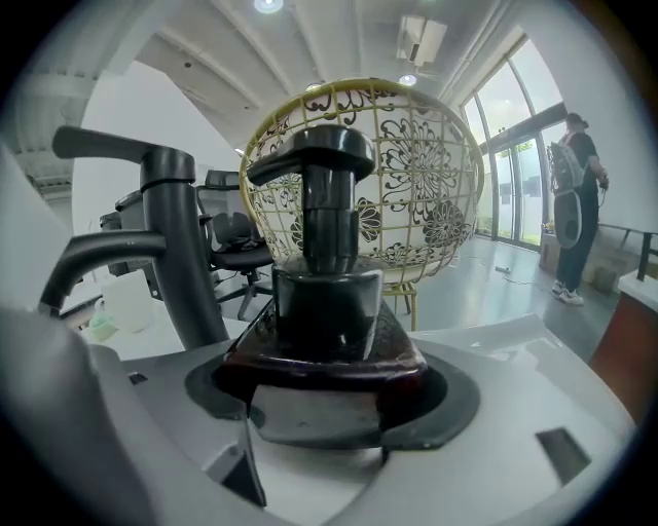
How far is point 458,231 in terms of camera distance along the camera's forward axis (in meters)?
0.220

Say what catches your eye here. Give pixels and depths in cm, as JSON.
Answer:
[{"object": "bottle", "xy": [323, 307], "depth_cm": 6.3}]

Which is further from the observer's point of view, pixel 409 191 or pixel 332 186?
pixel 409 191

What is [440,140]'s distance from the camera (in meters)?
0.140

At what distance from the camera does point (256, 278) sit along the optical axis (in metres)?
1.094

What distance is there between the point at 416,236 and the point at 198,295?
0.273 metres

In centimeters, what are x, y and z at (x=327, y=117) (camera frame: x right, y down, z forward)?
(0.0, -16.7, 14.3)

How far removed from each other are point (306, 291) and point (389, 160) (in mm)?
186

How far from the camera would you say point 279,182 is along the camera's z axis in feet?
0.687

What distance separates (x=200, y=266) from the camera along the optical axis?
0.319 feet

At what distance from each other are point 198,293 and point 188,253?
3.0 centimetres

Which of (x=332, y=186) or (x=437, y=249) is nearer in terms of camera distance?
(x=332, y=186)

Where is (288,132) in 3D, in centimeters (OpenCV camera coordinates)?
(-5.0, -16.4, 16.2)

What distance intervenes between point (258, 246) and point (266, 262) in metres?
0.290

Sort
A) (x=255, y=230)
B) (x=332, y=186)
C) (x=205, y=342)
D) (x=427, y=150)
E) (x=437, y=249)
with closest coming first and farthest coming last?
(x=332, y=186), (x=205, y=342), (x=427, y=150), (x=437, y=249), (x=255, y=230)

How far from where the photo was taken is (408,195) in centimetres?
18.5

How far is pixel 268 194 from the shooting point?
231 mm

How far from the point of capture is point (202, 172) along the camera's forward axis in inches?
79.33
